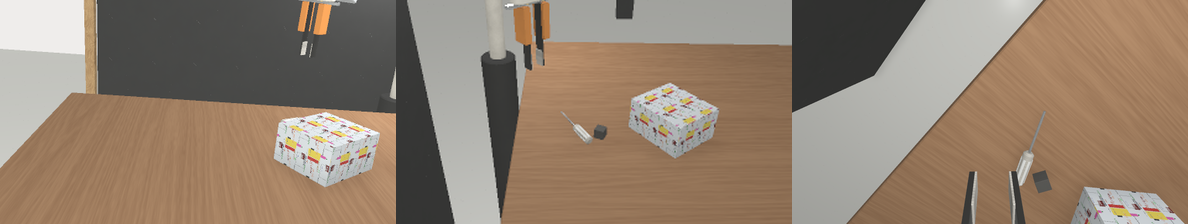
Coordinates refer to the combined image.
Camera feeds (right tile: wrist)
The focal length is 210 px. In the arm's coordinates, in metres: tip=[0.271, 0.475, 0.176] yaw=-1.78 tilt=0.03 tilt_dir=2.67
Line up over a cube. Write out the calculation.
Cube: pixel (1041, 181)
Spot straight below the gripper: (993, 109)
Gap right in the picture: about 0.069 m
Gap up in the picture: about -0.103 m
Picture right, in the arm's axes = (cos(yaw), sin(yaw)) = (cos(-1.78), sin(-1.78)) = (-0.208, -0.978)
Picture up, in the arm's axes = (-sin(yaw), cos(yaw)) = (0.978, -0.208)
Move = gap right * picture right + gap up * picture up = 0.069 * (-0.208, -0.978) + (-0.103) * (0.978, -0.208) = (-0.115, -0.046) m
New position = tip + move = (0.271, 0.475) + (-0.115, -0.046) = (0.156, 0.429) m
Distance to move = sqrt((-0.115)^2 + (-0.046)^2) = 0.124 m
Lined up already (within 0.02 m)? 0.124 >= 0.02, so no
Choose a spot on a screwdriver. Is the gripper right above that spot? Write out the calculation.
Screwdriver: pixel (1027, 158)
Spot straight below the gripper: (993, 109)
Gap right in the picture: about 0.047 m
Gap up in the picture: about -0.067 m
Picture right, in the arm's axes = (cos(yaw), sin(yaw)) = (cos(-1.78), sin(-1.78)) = (-0.208, -0.978)
Picture up, in the arm's axes = (-sin(yaw), cos(yaw)) = (0.978, -0.208)
Move = gap right * picture right + gap up * picture up = 0.047 * (-0.208, -0.978) + (-0.067) * (0.978, -0.208) = (-0.075, -0.032) m
New position = tip + move = (0.271, 0.475) + (-0.075, -0.032) = (0.196, 0.443) m
Distance to move = sqrt((-0.075)^2 + (-0.032)^2) = 0.082 m
Lined up (within 0.02 m)? 0.082 >= 0.02, so no
